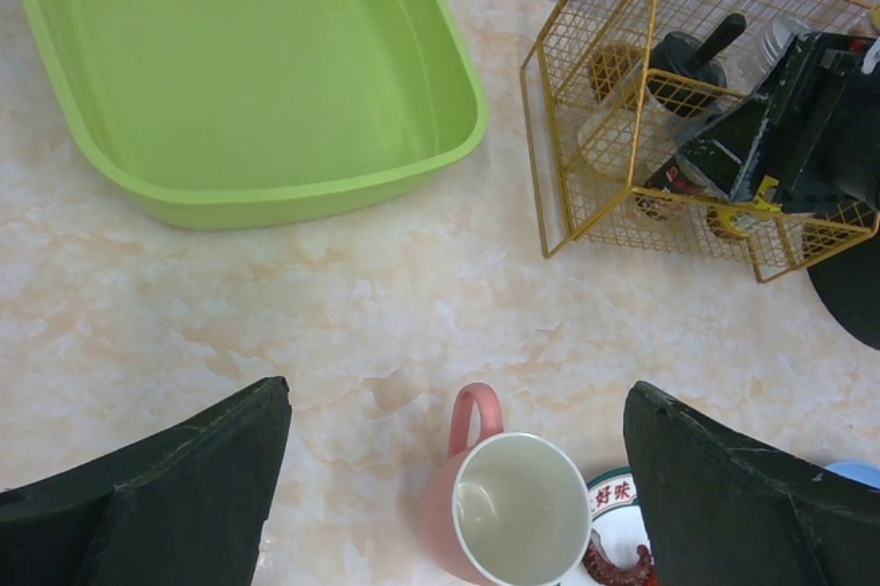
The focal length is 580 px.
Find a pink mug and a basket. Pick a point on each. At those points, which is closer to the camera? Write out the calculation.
Pink mug: at (502, 507), depth ≈ 38.2 cm
Basket: at (754, 228), depth ≈ 50.4 cm
Depths: 38.2 < 50.4
Closer: pink mug
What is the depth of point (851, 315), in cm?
59.6
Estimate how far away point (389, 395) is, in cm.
41.0
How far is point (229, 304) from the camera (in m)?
0.394
